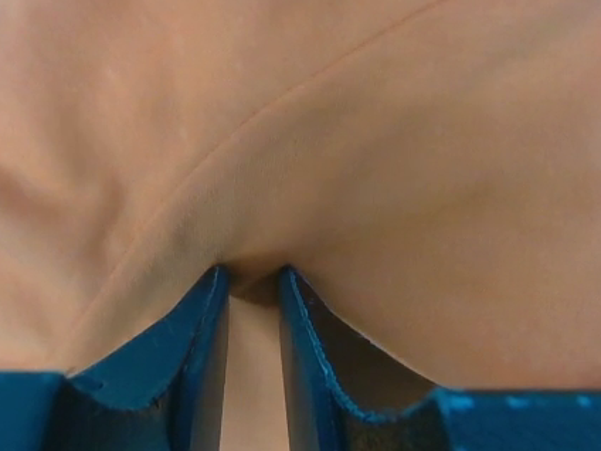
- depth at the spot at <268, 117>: 12.7 centimetres.
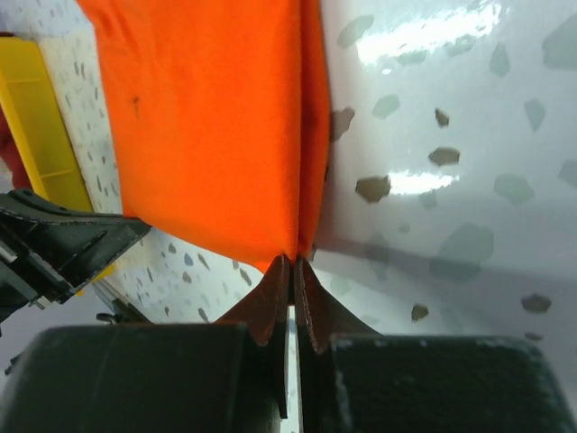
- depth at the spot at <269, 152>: 15.2 centimetres.
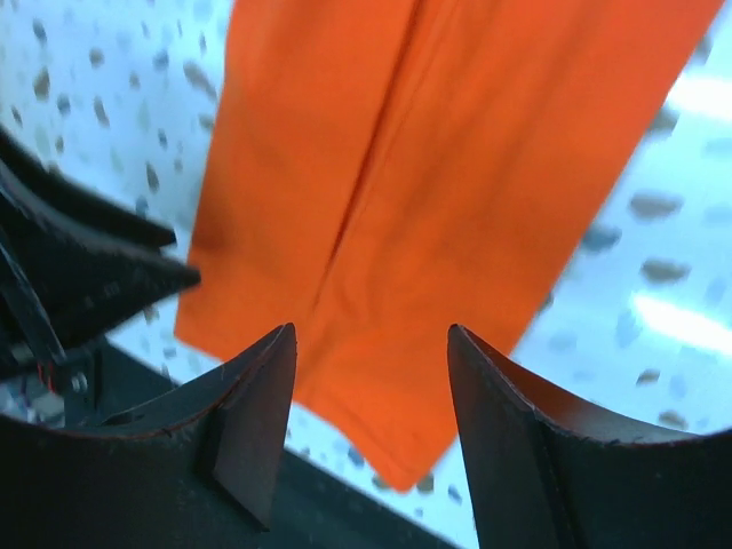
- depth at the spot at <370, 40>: 22.3 centimetres.
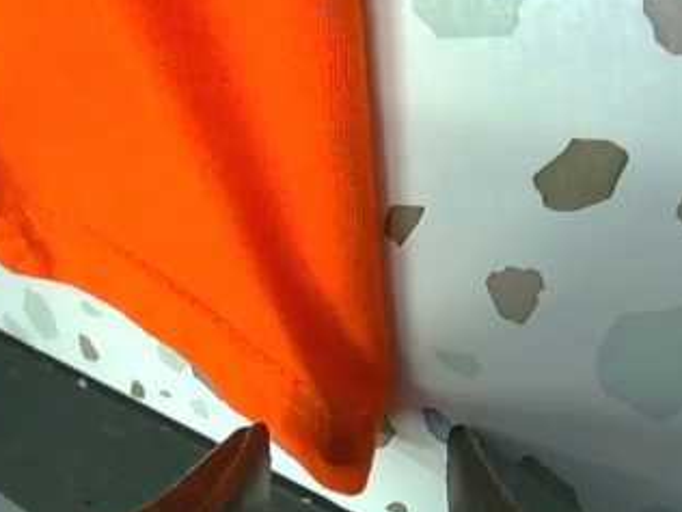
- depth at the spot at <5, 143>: 18.1 centimetres.
